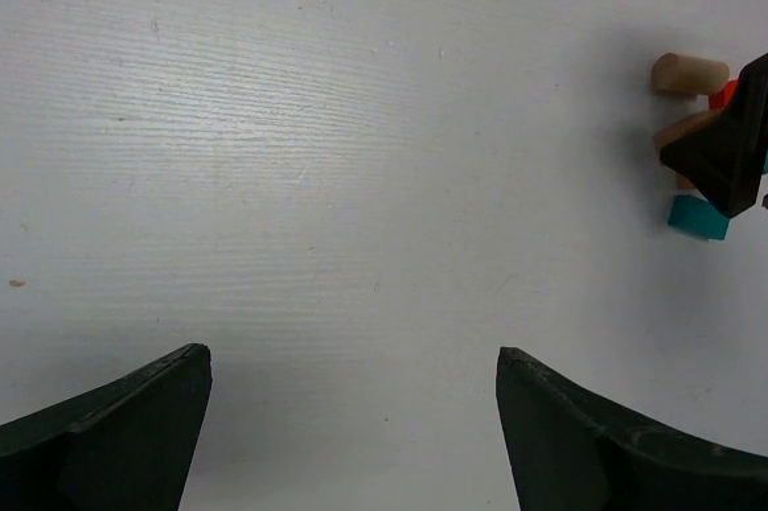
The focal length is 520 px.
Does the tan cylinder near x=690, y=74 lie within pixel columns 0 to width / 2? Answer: No
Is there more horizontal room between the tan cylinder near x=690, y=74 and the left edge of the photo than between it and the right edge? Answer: Yes
